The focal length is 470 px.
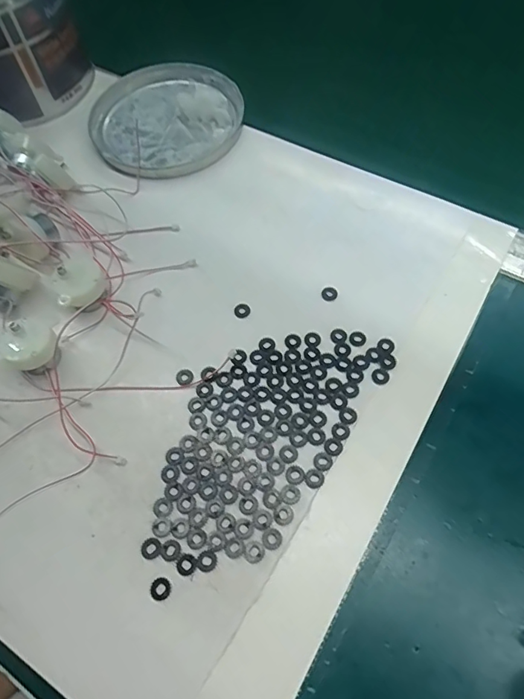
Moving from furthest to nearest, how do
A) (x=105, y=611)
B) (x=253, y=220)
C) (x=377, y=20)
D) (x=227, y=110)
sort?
(x=377, y=20)
(x=227, y=110)
(x=253, y=220)
(x=105, y=611)

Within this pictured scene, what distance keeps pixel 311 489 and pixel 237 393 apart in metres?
0.072

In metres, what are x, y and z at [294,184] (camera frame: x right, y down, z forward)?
(0.026, -0.128, 0.365)

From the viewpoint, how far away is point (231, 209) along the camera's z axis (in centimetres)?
35.3

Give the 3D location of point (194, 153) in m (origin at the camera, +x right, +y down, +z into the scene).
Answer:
(-0.056, -0.162, 0.388)

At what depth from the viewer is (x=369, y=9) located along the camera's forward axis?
38.54 inches

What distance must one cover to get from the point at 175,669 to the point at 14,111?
0.424 m

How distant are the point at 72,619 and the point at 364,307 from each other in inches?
9.67

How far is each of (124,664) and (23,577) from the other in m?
0.070

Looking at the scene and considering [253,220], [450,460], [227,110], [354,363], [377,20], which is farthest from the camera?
[377,20]

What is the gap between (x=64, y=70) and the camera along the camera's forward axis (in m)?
0.402

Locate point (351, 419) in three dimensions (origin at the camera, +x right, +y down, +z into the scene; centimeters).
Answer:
(5.3, 4.2, 27.8)

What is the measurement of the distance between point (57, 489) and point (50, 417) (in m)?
0.044

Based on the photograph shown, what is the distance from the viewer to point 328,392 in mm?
287

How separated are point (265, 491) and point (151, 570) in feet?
0.234

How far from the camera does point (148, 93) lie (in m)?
0.427

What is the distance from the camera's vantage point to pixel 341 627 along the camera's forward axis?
0.754ft

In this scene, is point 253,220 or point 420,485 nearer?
point 420,485

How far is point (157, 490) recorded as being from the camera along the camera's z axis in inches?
10.31

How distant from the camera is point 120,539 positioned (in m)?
0.250

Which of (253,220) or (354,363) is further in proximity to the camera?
(253,220)

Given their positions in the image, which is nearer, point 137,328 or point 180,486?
point 180,486

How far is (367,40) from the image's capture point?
1.024 m
